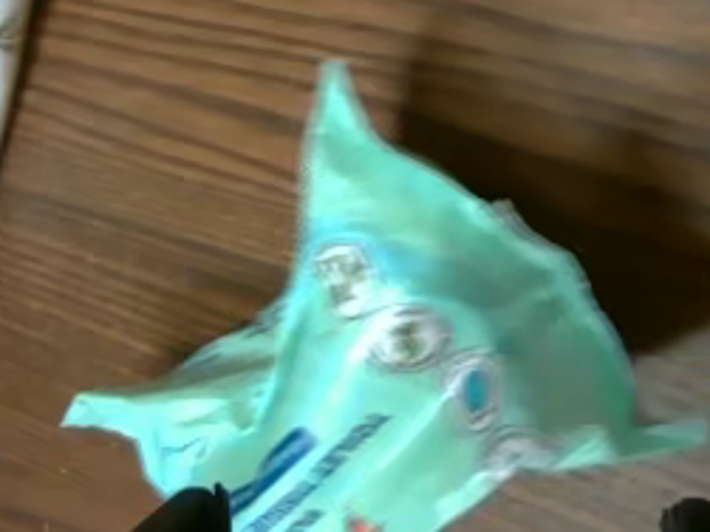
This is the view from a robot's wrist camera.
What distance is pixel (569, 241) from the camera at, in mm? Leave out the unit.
163
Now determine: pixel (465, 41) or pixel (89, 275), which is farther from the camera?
pixel (89, 275)
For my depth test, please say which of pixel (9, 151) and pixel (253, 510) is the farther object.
pixel (9, 151)
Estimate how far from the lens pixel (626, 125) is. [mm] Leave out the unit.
149
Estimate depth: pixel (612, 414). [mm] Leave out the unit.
135
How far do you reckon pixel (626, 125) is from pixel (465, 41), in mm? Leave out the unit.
32
